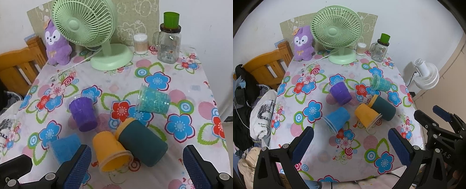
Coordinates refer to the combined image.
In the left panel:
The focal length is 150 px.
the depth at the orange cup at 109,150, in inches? 10.7 in.
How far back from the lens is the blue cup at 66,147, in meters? 0.301 m.
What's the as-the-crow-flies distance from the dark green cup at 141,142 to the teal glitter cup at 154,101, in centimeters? 11.0 cm.
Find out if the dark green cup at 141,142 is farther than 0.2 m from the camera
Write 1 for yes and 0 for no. 1
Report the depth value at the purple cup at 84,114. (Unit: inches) 14.1 in.
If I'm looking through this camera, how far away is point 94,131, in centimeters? 37.9 cm.
